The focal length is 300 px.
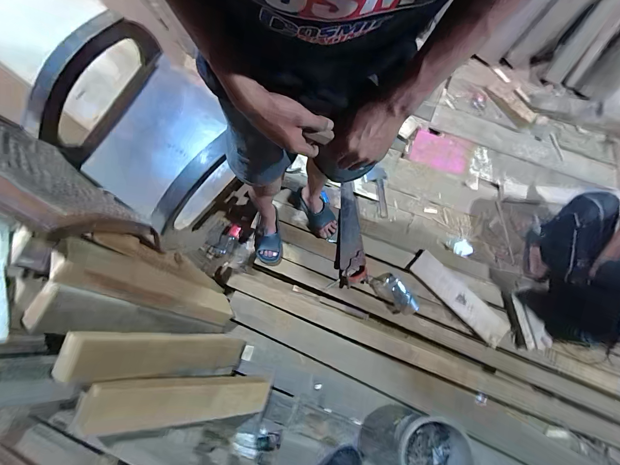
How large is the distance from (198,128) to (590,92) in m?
2.013

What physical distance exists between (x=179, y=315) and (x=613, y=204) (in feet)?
5.301

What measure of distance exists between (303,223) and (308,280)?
0.836 feet

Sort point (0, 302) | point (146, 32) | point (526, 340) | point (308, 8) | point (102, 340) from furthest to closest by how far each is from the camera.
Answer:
1. point (526, 340)
2. point (146, 32)
3. point (102, 340)
4. point (0, 302)
5. point (308, 8)

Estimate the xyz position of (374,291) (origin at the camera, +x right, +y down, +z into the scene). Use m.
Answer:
(0.276, 0.252, 1.277)

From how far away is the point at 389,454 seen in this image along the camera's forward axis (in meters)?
1.191

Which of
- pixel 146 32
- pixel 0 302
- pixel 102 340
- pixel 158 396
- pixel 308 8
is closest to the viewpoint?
pixel 308 8

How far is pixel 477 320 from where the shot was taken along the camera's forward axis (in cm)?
125.1

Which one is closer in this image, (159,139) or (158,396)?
(158,396)

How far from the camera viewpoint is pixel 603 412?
1226 mm

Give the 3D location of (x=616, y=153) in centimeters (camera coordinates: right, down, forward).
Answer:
(164.8, -42.3, 161.0)

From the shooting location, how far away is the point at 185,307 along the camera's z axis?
113.8 cm

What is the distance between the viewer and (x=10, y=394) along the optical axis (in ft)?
2.398

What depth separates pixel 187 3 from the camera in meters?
0.329

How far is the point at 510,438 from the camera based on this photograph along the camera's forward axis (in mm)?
1331

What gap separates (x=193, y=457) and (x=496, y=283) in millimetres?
1351

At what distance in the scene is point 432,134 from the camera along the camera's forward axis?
1.628 metres

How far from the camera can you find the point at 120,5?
44.26 inches

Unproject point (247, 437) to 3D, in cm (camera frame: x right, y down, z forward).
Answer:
(-25.6, 84.7, 123.9)

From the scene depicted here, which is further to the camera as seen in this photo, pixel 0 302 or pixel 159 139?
pixel 159 139

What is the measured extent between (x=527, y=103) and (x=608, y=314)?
1176mm

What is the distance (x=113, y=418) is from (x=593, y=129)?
8.079ft

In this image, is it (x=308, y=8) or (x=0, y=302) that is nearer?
(x=308, y=8)
